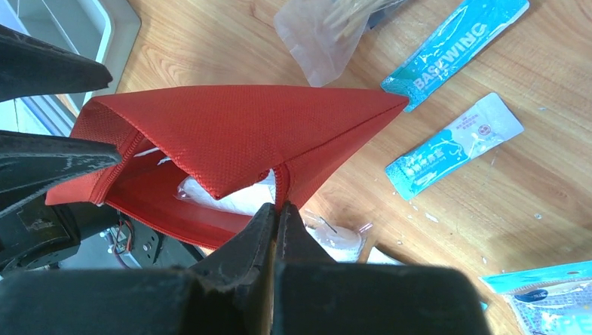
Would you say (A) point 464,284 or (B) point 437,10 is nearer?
(A) point 464,284

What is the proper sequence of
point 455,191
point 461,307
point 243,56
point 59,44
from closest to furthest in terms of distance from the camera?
point 461,307 < point 455,191 < point 243,56 < point 59,44

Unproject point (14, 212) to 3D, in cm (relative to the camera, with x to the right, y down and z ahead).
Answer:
(-29.3, 4.7, 32.6)

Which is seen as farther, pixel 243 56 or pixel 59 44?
pixel 59 44

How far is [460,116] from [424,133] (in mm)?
22

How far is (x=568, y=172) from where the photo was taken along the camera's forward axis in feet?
0.523

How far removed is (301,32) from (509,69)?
0.122 metres

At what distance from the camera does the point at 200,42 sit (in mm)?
267

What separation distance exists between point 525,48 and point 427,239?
4.70 inches

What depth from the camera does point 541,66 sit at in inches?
6.01

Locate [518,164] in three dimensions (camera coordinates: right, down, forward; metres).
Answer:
(0.116, -0.002, 0.170)

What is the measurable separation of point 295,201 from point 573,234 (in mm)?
145

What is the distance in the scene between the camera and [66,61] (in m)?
0.143

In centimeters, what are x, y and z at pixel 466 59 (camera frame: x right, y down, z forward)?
(8.6, -5.4, 16.5)

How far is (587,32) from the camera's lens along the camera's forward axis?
14.1 centimetres

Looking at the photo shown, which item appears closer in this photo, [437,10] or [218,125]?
[218,125]

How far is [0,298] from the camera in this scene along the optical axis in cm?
3.2

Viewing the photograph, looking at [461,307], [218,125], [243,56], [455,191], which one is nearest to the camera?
[461,307]

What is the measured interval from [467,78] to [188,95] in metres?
0.141

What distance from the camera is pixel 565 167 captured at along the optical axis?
159mm

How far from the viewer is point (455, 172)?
0.618 feet

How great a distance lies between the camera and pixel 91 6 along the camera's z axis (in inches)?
13.18

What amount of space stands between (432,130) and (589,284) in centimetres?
10.8
